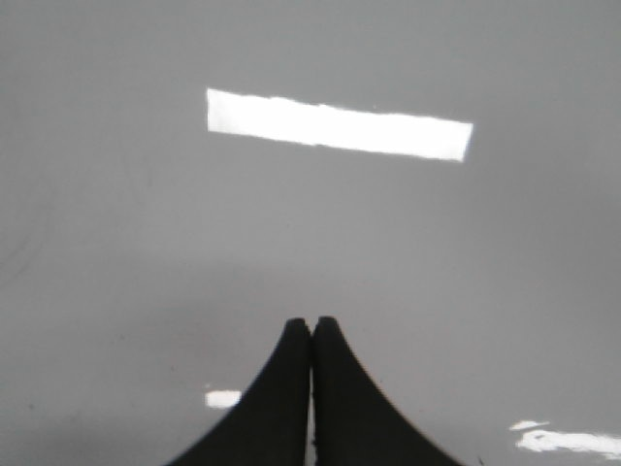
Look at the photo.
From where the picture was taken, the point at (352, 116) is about 8 in away.
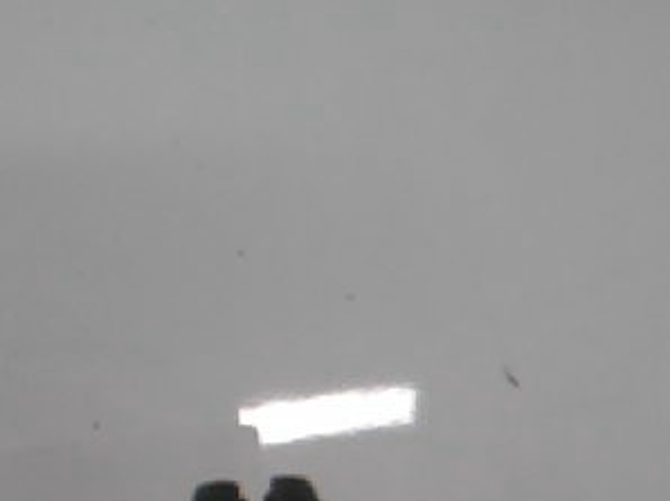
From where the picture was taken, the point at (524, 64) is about 7 in away.
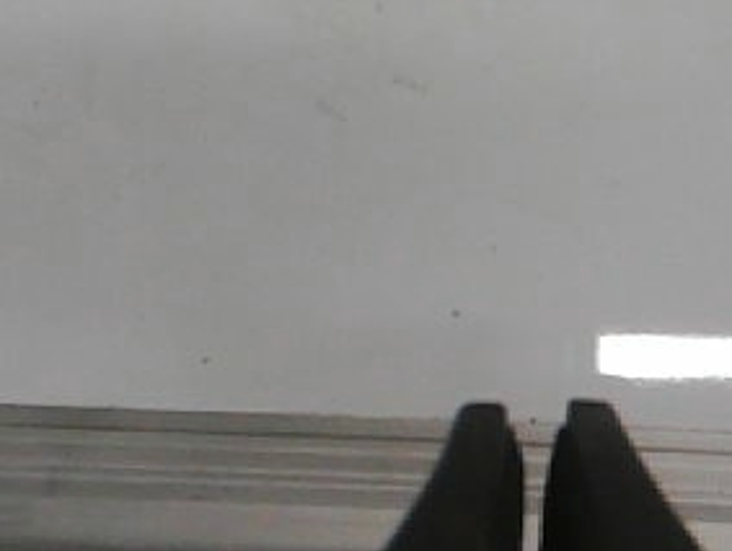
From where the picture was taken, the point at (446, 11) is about 7 in away.
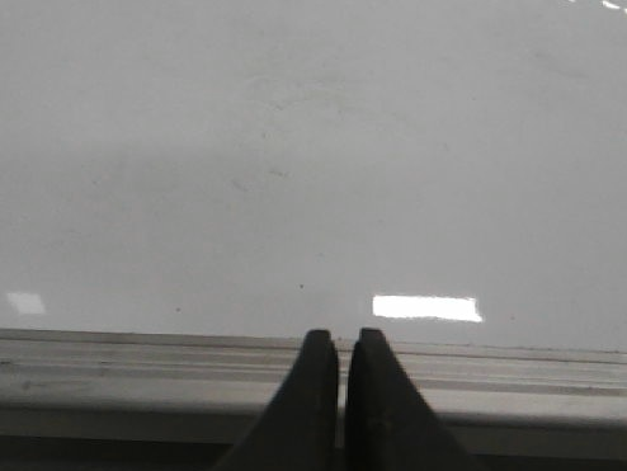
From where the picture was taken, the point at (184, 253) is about 7 in away.
